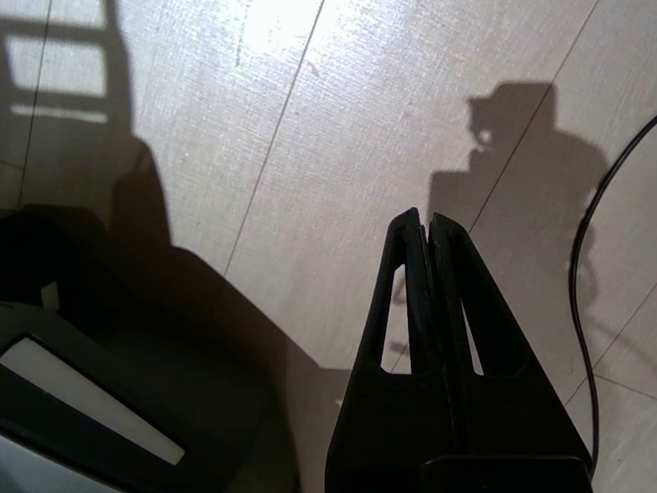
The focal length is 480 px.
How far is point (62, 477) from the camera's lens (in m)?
0.266

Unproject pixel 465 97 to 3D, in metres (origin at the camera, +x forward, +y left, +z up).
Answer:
(0.397, -0.117, 0.128)

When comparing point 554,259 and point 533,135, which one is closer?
point 533,135

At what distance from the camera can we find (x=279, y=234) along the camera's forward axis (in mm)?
470

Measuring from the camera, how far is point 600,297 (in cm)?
46.0

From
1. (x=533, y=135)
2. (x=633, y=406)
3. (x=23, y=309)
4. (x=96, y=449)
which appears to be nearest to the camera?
(x=96, y=449)

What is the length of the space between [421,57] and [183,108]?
0.209m

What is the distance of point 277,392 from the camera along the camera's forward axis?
548 millimetres

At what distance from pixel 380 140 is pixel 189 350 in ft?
0.900

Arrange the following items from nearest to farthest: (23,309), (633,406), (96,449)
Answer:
(96,449)
(23,309)
(633,406)

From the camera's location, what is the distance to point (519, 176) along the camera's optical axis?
41.8 centimetres

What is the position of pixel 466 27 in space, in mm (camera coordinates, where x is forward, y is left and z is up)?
(375, -112, 177)

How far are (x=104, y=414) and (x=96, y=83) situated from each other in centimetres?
28.1

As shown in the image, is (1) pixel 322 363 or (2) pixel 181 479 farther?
(1) pixel 322 363

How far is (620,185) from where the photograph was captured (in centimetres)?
41.1

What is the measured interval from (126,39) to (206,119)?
0.086 m

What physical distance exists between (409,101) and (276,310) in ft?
0.810

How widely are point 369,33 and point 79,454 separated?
0.347 m

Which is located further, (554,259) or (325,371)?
(325,371)

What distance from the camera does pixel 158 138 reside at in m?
0.446

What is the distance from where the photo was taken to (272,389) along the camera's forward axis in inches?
20.96

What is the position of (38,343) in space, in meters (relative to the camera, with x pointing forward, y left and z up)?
(0.296, 0.164, -0.055)

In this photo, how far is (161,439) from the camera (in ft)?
1.026
